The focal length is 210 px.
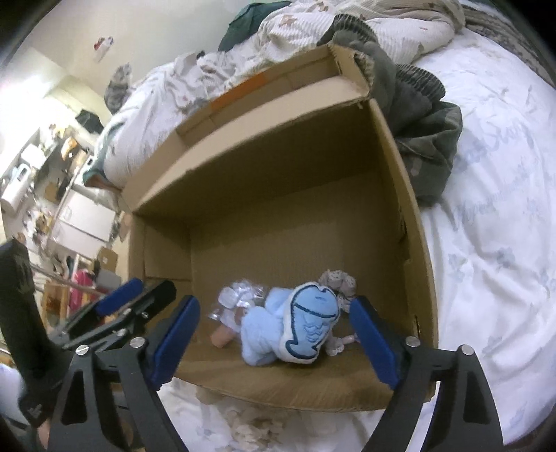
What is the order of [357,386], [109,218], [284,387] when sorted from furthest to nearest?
[109,218]
[284,387]
[357,386]

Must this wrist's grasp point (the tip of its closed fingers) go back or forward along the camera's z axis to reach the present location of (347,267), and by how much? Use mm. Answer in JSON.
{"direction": "forward", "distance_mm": 65}

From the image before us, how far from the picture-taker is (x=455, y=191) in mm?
165

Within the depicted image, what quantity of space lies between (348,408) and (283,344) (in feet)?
0.22

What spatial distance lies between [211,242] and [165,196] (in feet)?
0.34

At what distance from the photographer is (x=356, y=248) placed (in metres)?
0.19

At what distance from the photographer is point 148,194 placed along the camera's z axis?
231mm

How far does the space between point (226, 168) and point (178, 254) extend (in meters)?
0.17

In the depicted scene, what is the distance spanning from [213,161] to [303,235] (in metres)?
0.12

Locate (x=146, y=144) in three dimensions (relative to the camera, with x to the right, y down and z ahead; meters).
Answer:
(-0.308, -0.230, 0.402)

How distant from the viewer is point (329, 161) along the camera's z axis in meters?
0.18

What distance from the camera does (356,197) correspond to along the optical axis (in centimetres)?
20.0

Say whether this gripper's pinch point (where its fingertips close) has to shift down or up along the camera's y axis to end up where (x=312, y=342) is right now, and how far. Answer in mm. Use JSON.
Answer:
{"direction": "down", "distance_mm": 36}

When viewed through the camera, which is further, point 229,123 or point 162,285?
point 229,123

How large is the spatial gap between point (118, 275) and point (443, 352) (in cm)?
223.3

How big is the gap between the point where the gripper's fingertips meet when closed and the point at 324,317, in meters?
0.04

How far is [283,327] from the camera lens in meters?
0.16

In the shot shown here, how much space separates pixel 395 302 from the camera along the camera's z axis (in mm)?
167

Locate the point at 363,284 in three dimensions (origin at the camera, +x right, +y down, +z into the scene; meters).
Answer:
(0.081, 0.040, 0.184)

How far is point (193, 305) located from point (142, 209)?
0.586 ft

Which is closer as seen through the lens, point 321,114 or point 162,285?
point 321,114

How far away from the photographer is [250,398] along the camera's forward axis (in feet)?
0.38

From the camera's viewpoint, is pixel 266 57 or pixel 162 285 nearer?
pixel 162 285

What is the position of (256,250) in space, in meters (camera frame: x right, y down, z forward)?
(-0.023, 0.011, 0.248)

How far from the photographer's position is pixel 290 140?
0.14 meters

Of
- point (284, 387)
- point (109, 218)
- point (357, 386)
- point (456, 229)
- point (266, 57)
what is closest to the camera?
point (357, 386)

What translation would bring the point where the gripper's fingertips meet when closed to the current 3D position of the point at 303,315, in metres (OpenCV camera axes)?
(0.018, 0.018, 0.019)
